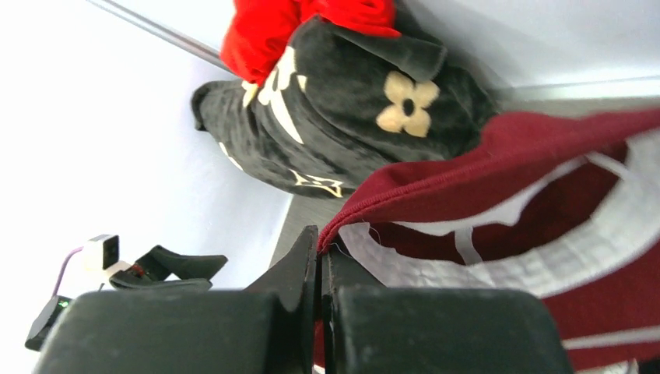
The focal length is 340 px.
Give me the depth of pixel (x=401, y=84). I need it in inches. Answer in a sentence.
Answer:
Pixel (x=401, y=84) has a depth from the camera of 16.7 in.
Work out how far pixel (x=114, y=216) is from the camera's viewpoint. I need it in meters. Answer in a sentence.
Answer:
The estimated depth of pixel (x=114, y=216) from the camera is 0.806 m.
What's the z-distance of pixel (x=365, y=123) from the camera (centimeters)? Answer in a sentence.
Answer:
Seen from the camera, pixel (x=365, y=123) lies at a depth of 43.9 cm.
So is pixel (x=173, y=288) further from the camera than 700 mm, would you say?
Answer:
Nope
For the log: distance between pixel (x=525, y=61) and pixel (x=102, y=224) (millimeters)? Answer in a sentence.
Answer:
The distance separating pixel (x=525, y=61) and pixel (x=102, y=224) is roughly 905 mm.
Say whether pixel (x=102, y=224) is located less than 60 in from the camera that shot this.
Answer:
Yep
